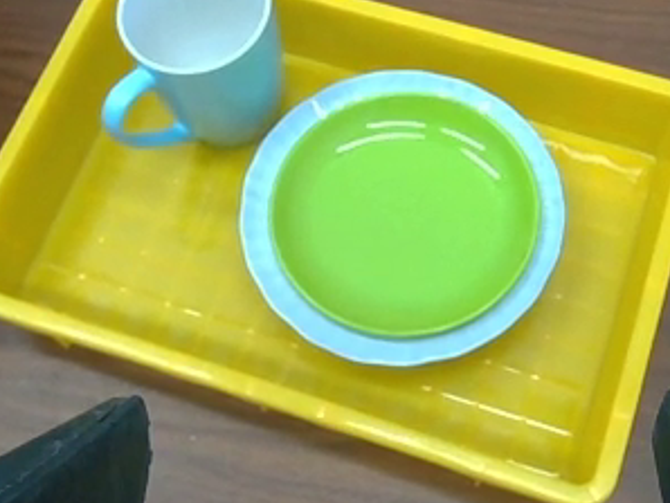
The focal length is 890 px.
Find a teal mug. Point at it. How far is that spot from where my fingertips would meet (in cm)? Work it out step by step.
Where the fingertips would meet: pixel (398, 414), depth ≈ 14.9 cm
Teal mug: pixel (196, 19), depth ≈ 48.4 cm
Forward = object depth − fingertip depth = 48.4 − 14.9 = 33.5 cm
Right of the fingertips ≈ -11.4 cm
Down from the fingertips ≈ -17.6 cm
Distance = √(forward² + right² + down²) = √(33.5² + (-11.4)² + (-17.6)²) = 39.5 cm
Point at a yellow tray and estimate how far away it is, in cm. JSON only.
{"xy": [97, 243], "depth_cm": 53.8}
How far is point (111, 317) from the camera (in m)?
0.522
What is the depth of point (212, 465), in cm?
49.5
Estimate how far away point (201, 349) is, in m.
0.514
